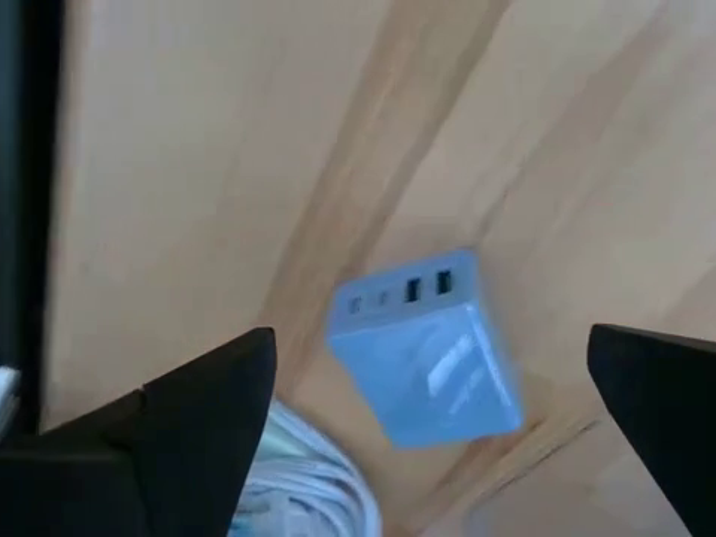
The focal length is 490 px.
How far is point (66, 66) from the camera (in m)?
0.13
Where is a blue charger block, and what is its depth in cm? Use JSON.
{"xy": [413, 337], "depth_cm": 13.6}
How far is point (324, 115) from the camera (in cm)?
12.9
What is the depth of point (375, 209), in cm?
14.4
